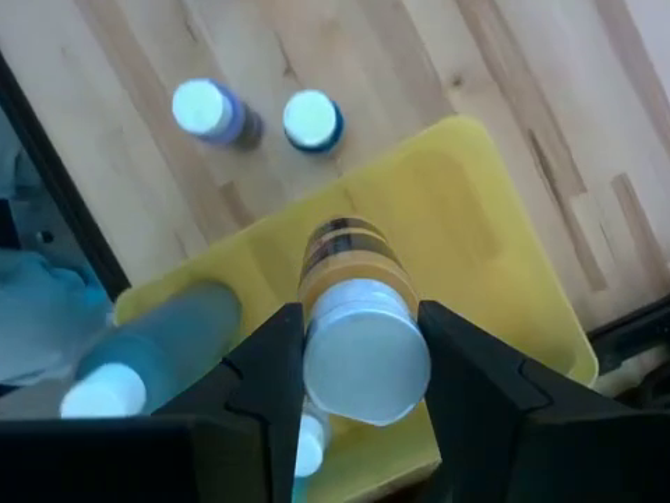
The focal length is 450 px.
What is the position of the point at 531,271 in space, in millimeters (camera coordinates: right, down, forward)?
(143, 15, 334)

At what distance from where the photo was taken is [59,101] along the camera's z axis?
0.333m

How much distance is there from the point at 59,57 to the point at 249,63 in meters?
0.143

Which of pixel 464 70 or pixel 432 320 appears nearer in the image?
pixel 432 320

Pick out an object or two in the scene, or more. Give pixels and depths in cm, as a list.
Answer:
- white-capped brown-orange paint bottle (358, 299): 10.0 cm
- flat yellow tray (497, 238): 33.2 cm
- white cap (365, 355): 9.5 cm
- larger blue-green bottle (164, 343): 22.0 cm

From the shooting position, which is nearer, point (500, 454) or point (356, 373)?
point (500, 454)

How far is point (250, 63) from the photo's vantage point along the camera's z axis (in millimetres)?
323

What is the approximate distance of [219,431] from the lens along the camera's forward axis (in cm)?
4.4

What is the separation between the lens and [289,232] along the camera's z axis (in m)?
0.339

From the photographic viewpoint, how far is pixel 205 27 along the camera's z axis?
0.320m

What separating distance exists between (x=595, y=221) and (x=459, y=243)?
0.097 m

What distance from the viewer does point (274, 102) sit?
0.326 m

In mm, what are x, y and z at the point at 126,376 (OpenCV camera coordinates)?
(-93, 56, 200)

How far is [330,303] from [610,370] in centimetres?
30.4

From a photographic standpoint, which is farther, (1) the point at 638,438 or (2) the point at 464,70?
(2) the point at 464,70

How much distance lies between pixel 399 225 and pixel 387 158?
4.9 centimetres

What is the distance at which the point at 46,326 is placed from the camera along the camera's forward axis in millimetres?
648

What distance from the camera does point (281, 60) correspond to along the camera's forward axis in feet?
1.054
